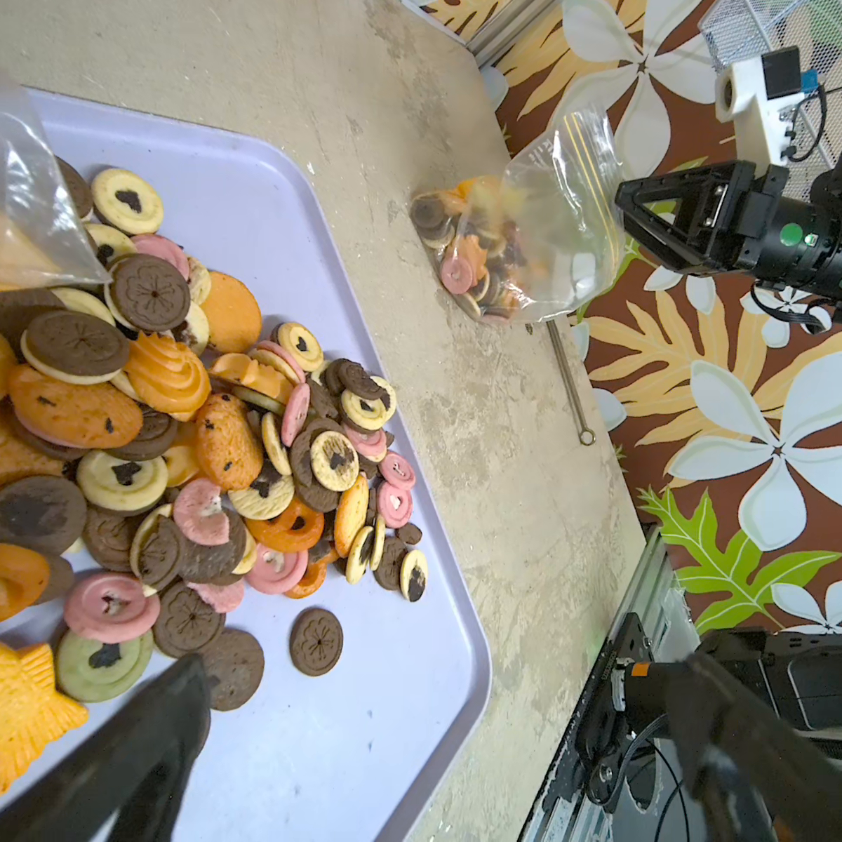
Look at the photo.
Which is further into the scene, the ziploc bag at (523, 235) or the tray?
the ziploc bag
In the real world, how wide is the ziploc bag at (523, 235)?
~166 mm
